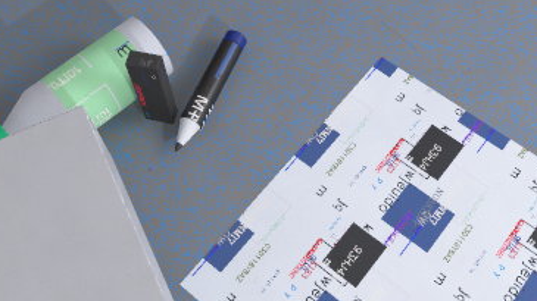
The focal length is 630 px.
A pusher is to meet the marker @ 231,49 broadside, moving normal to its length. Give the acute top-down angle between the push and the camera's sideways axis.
About 24°

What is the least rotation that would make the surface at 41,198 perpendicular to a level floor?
About 90°

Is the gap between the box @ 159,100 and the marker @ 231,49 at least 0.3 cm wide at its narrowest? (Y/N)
Y

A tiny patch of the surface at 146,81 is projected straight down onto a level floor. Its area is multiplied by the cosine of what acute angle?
About 90°

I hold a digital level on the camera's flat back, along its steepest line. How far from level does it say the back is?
About 25°

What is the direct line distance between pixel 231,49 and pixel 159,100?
About 6.8 cm

